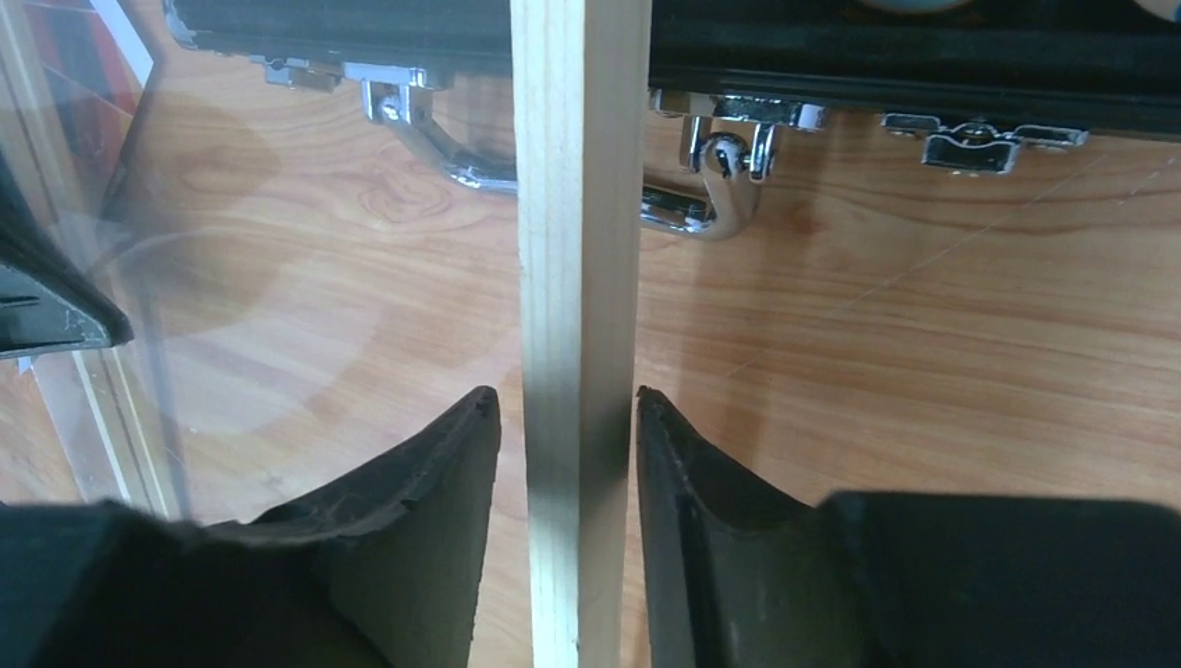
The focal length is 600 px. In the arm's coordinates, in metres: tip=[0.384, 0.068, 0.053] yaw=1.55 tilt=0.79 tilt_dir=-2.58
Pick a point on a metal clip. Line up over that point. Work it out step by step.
Metal clip: pixel (974, 146)
Going straight down, the gripper lands at: (628, 362)
Error right in the picture ≈ 0.081 m
Error up in the picture ≈ 0.059 m
Picture right, in the arm's axes = (cos(yaw), sin(yaw)) = (cos(1.55), sin(1.55)) = (0.021, 1.000)
Picture up, in the arm's axes = (-sin(yaw), cos(yaw)) = (-1.000, 0.021)
Move = error right * picture right + error up * picture up = 0.081 * (0.021, 1.000) + 0.059 * (-1.000, 0.021) = (-0.057, 0.082) m
Goal = tip + move = (0.384, 0.068) + (-0.057, 0.082) = (0.327, 0.150) m
Length of the move = sqrt((-0.057)^2 + 0.082^2) = 0.100 m
Lined up before the move (within 0.02 m)? 0.100 >= 0.02, so no
